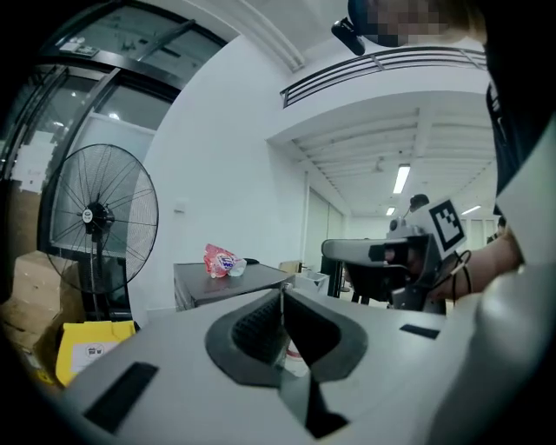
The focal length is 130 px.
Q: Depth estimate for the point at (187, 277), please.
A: 20.1in
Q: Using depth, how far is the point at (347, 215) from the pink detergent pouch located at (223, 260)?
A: 196.8in
